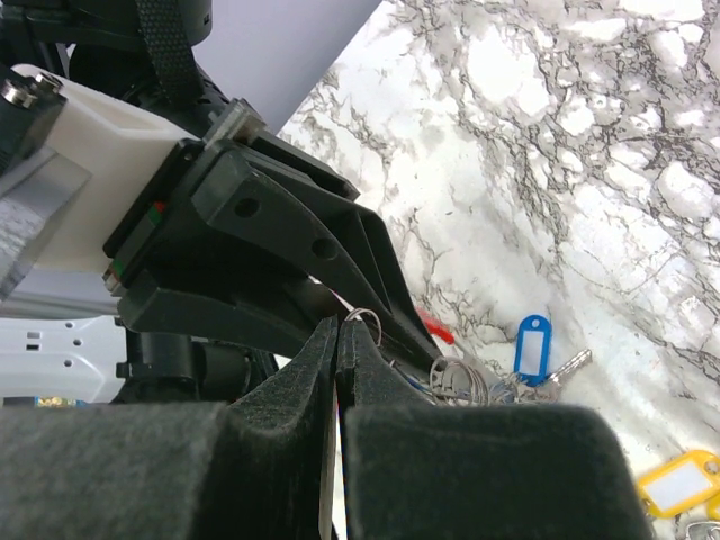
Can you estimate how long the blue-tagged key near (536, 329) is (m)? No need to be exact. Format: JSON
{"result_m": 0.05}
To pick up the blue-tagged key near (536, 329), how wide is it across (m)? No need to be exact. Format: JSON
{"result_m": 0.02}
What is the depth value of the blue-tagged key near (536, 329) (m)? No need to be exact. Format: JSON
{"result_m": 0.31}
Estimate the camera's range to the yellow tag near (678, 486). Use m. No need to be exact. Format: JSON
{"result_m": 0.24}
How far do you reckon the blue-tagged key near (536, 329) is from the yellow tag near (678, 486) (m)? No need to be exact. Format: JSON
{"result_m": 0.12}
